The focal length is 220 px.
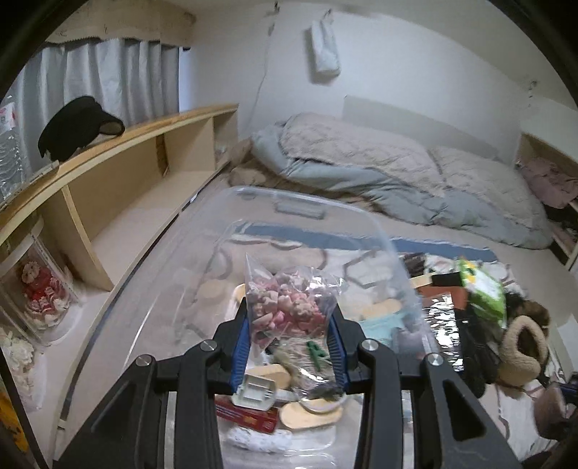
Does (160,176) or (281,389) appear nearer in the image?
(281,389)

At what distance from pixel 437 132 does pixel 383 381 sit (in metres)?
1.39

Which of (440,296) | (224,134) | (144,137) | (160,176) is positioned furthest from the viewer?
(224,134)

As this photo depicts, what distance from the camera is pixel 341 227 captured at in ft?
1.26

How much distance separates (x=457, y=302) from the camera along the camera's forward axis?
316 millimetres

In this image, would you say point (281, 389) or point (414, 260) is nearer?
point (281, 389)

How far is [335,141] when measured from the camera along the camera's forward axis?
0.75 metres

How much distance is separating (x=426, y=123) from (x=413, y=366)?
134.3 centimetres

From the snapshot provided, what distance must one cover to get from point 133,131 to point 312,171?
569 millimetres

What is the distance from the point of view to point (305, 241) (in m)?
0.56

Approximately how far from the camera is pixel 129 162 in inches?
24.60

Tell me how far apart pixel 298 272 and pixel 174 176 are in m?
0.96

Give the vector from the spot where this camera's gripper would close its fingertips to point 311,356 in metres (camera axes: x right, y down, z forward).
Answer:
(0.035, 0.120, 0.159)

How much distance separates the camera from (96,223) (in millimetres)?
508

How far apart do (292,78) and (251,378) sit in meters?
1.21

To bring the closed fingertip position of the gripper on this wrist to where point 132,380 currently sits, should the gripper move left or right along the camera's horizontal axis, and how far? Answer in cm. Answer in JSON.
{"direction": "left", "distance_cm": 5.4}

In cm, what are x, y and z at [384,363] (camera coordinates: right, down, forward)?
(3.5, 4.1, 6.6)

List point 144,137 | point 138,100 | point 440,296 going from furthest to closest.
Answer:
1. point 138,100
2. point 144,137
3. point 440,296

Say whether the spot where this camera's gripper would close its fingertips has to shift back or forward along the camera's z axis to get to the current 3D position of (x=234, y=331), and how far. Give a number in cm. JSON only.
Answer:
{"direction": "back", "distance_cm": 4.0}

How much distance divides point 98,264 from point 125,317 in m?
0.12

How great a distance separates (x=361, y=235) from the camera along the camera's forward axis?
36.6 cm

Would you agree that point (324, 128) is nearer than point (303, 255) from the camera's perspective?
No

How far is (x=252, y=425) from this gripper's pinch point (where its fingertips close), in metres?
0.20

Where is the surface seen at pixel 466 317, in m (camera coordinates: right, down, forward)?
(0.343, 0.133, 0.305)

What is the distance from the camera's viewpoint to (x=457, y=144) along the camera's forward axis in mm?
935

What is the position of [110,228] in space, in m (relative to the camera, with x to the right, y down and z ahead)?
(-0.562, -0.060, 0.542)

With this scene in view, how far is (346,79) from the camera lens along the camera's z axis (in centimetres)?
85.6
